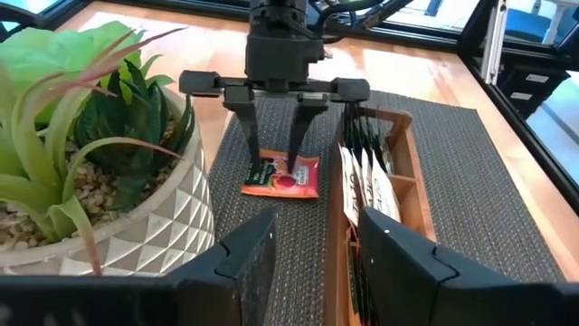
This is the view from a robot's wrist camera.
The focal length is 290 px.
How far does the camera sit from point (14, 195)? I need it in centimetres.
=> It's about 12 centimetres away.
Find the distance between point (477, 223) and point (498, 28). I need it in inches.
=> Approximately 17 inches.
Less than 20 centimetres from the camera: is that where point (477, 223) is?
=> No
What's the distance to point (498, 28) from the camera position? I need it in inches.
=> That's 21 inches.
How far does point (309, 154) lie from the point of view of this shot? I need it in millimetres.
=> Estimated at 350 millimetres.
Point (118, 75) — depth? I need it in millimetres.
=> That's 149 millimetres.
